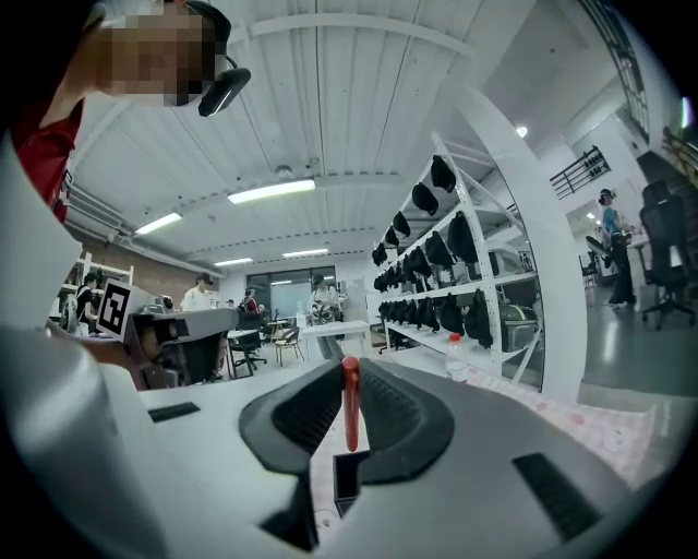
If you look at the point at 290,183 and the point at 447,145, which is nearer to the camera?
the point at 447,145

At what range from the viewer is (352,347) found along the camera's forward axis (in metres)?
3.465

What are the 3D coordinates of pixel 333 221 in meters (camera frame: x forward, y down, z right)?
(3.597, -1.305, -0.398)

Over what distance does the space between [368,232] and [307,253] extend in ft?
5.838

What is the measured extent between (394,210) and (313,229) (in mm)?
1948

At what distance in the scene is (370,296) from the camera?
5.335 m

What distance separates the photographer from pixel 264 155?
1659mm

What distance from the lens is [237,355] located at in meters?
3.077

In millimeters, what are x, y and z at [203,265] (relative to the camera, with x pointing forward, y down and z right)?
(4039, -391, -4518)

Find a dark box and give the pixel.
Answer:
[347,477]

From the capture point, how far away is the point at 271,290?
453.0 cm

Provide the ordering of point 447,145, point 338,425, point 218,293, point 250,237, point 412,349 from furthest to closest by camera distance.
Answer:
point 218,293 → point 250,237 → point 412,349 → point 447,145 → point 338,425

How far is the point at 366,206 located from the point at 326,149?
5.219 feet

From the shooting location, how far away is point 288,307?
4554 mm

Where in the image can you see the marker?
[350, 408]

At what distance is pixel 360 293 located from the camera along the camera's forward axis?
519.6 centimetres

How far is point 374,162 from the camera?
2058mm

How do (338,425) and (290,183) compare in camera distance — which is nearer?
(338,425)

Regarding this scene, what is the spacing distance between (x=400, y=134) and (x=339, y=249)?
3.400 metres
